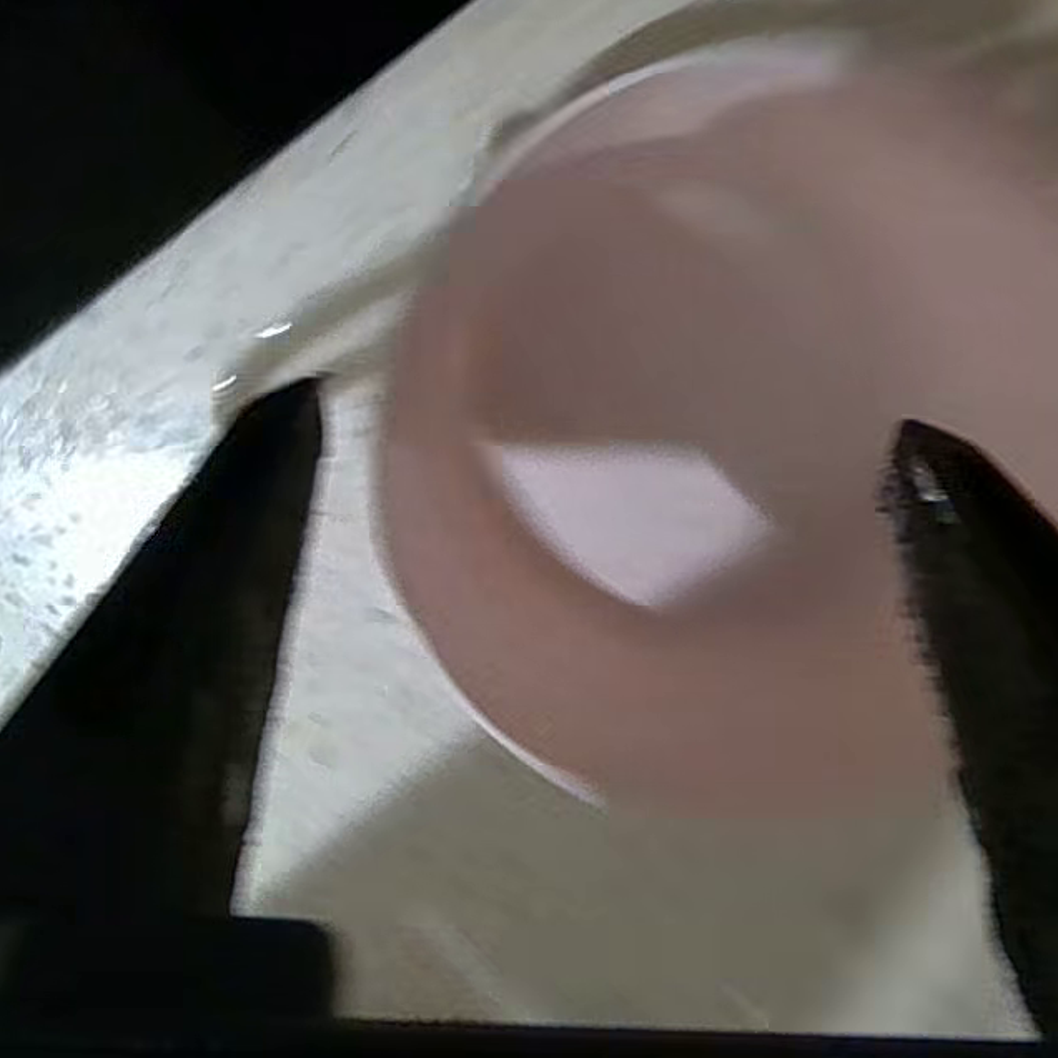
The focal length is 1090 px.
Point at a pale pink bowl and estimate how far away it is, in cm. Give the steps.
Pixel: (779, 257)
Edge pixels: (489, 728), (1025, 132)
Apparent size = √((1025 − 489)² + (728 − 132)²) = 802 px
Actual size ≈ 16.0 cm
Distance = focal length × actual size / apparent size = 1090 × 16.0 / 802 = 21.7 cm
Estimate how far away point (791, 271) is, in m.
0.207
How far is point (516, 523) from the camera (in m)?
0.219
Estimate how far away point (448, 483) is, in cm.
21.7
